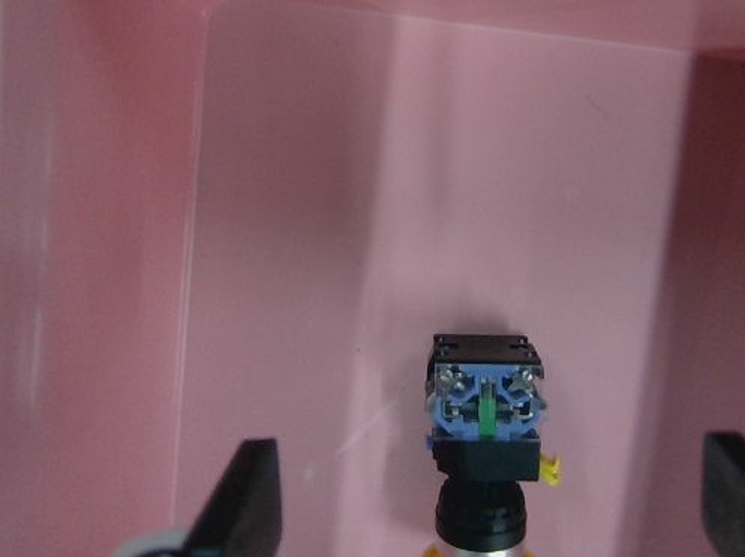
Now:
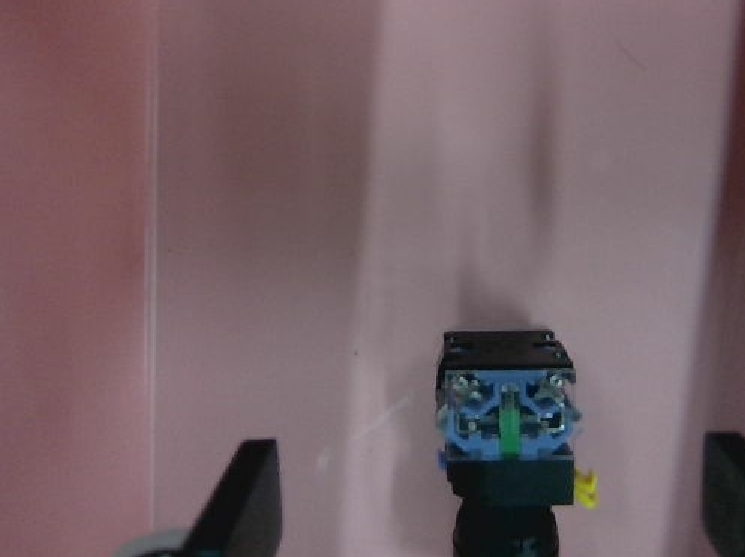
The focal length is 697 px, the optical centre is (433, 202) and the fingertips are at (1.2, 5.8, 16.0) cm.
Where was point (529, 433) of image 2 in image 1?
[503, 419]
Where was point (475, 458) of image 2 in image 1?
[457, 438]
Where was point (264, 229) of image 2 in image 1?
[284, 244]
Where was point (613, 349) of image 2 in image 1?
[578, 352]
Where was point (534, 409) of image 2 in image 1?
[508, 399]
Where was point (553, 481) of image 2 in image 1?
[522, 460]
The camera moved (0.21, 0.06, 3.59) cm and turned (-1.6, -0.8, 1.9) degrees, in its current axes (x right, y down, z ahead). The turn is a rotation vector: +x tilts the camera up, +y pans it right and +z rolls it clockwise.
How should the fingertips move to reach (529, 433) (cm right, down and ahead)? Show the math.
In image 1: (503, 419)
Lens distortion: small
With the camera's turn undone = (503, 419) rotated by (1.6, 0.8, -1.9) degrees = (519, 396)
Disparity in y = 396 - 433 = -37 px
Pixels from centre = 396 - 202 = 194 px
Depth = (focal length * move down - pixels from centre * move ahead) / disparity = (697 * 0.06 - 194 * 3.59) / (-37) = (41.82 - 696.46) / (-37) = -654.64 / (-37) = 17.7 cm
Right of the camera = (x - centre x) * depth / focal length = (529 - 433) * 17.7 / 697 = 2.4 cm
Down from the camera = (y - centre y) * depth / focal length = (433 - 202) * 17.7 / 697 = 5.9 cm
Offset = (right, down, depth) - fingertips = (2.4, 5.9, 17.7) - (1.2, 5.8, 16.0) = (1.2, 0.1, 1.7) cm
Would closing now pinch that exact spot? no
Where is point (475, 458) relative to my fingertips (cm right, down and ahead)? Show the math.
In image 1: (457, 438)
Lens distortion: small
With the camera's turn undone = (457, 438) rotated by (1.6, 0.8, -1.9) degrees = (474, 416)
Disparity in y = 416 - 458 = -42 px
Pixels from centre = 416 - 202 = 214 px
Depth = (focal length * move down - pixels from centre * move ahead) / disparity = (697 * 0.06 - 214 * 3.59) / (-42) = (41.82 - 768.26) / (-42) = -726.44 / (-42) = 17.3 cm
Right of the camera = (x - centre x) * depth / focal length = (475 - 433) * 17.3 / 697 = 1.0 cm
Down from the camera = (y - centre y) * depth / focal length = (458 - 202) * 17.3 / 697 = 6.4 cm
Offset = (right, down, depth) - fingertips = (1.0, 6.4, 17.3) - (1.2, 5.8, 16.0) = (-0.2, 0.6, 1.3) cm
Would closing now pinch that exact spot? maybe
